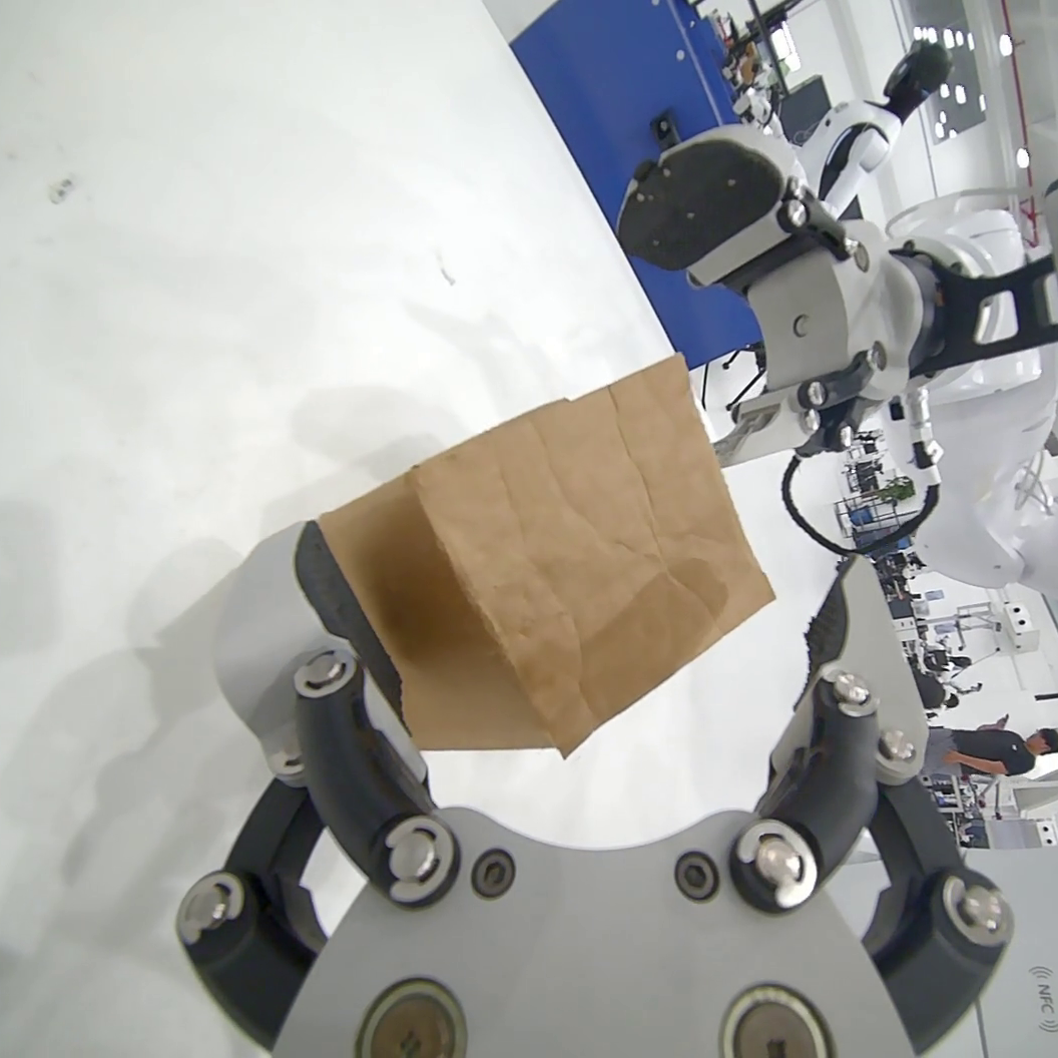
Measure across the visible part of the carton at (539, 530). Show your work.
True span ≈ 8.0 cm
Endpoints: (493, 428), (621, 712)
Span in the image = sqrt((621 - 493)^2 + (712 - 428)^2) = 312 px
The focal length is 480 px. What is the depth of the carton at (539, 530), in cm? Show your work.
Distance from the camera = focal length * true span / span in the image = 480 * 8.0 / 312 = 12.3 cm
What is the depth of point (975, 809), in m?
5.242
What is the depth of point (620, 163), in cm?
49.8
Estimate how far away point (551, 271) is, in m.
0.359
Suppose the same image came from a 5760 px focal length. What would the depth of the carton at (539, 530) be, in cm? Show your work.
Distance from the camera = focal length * true span / span in the image = 5760 * 8.0 / 312 = 147.7 cm
